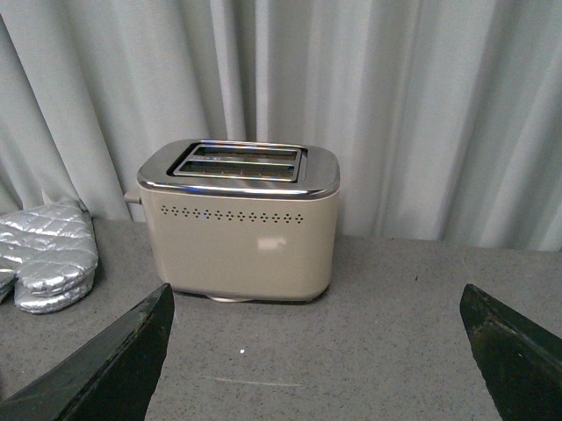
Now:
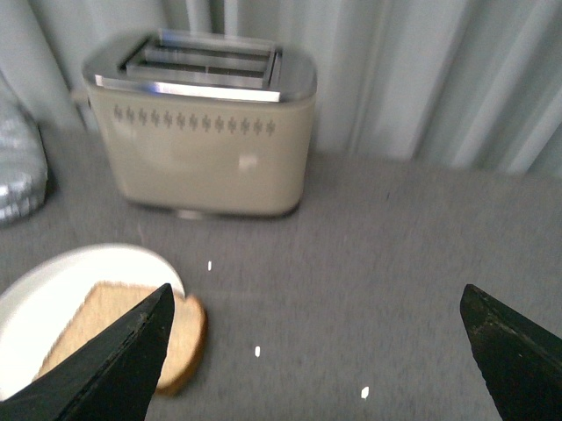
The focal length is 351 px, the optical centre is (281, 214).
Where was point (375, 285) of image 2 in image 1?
[410, 372]
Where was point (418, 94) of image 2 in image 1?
[436, 180]
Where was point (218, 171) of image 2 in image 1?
[251, 259]
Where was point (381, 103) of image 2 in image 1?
[402, 189]
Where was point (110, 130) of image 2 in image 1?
[156, 224]
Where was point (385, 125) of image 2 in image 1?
[408, 209]
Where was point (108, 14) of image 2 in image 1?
[159, 127]
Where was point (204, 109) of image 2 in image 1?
[239, 204]
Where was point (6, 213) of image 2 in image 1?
[59, 300]
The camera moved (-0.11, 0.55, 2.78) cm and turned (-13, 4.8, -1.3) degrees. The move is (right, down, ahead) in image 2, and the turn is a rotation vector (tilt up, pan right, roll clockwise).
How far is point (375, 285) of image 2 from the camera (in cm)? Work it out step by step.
Match in image 1: (410, 372)
Lens distortion: small
Corrected for the turn = (410, 372) rotated by (13, -4.8, 1.3) degrees = (367, 283)
Shift in x = 367 - 375 = -8 px, too small to triangulate
Depth: about 40.7 cm
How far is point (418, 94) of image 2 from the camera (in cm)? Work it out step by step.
Match in image 1: (436, 180)
Lens distortion: small
Corrected for the turn = (436, 180) rotated by (13, -4.8, 1.3) degrees = (410, 102)
Shift in x = 410 - 418 = -8 px, too small to triangulate
Depth: about 53.5 cm
